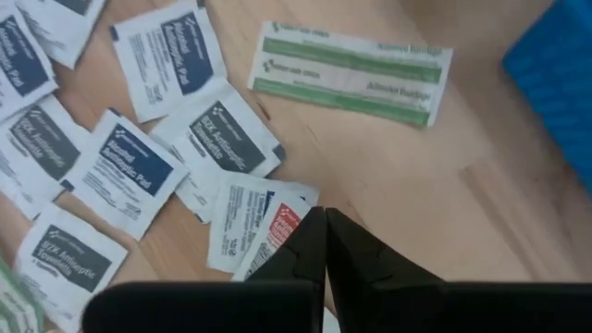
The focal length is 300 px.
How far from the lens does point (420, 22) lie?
13.9 centimetres

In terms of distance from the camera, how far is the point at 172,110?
15.0 cm

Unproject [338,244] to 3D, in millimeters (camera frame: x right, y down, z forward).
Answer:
(11, 21, 81)

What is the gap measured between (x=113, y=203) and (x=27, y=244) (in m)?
0.054

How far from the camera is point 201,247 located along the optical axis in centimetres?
15.2

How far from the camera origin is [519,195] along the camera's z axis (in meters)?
0.139

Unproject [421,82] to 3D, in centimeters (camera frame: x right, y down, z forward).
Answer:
(5.7, -3.8, 13.6)

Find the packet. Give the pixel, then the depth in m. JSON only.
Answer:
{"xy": [277, 230], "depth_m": 0.147}

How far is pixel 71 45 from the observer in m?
0.152

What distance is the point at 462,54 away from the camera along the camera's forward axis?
0.138 metres

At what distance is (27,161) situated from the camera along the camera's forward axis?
15.6 cm

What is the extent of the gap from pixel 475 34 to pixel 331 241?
4.79 inches

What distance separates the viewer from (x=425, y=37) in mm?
139

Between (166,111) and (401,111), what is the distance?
11.5 cm

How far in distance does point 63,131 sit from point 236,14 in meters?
0.107
